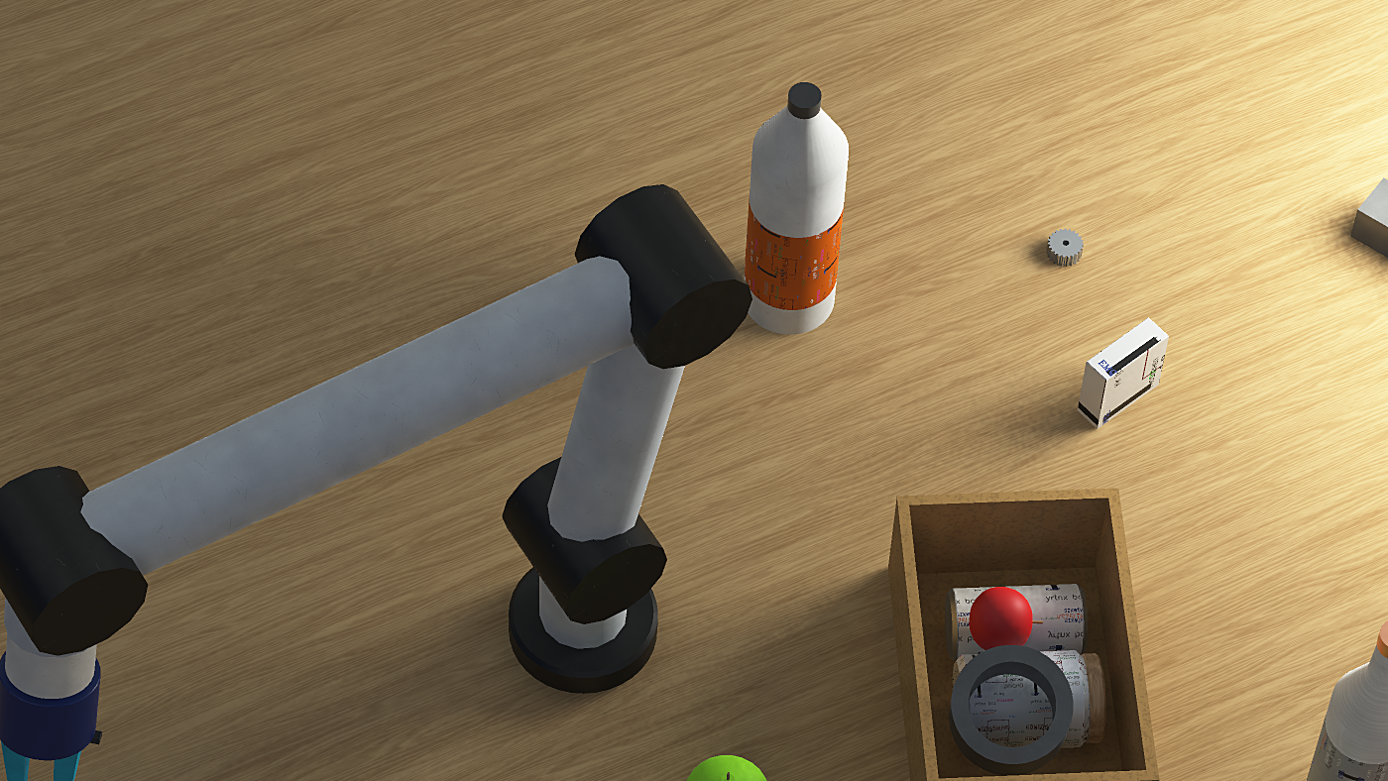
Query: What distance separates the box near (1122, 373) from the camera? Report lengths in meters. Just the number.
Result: 4.01
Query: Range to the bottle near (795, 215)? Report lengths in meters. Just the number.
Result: 3.96
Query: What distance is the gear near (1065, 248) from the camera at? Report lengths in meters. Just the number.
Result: 4.16
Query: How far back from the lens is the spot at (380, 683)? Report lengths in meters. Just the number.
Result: 3.88
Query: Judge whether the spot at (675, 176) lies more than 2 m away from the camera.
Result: Yes.
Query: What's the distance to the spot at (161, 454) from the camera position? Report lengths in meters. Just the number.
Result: 4.01
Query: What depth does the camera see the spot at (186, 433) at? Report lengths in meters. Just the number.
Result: 4.03
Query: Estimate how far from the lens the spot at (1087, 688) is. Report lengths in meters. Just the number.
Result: 3.80
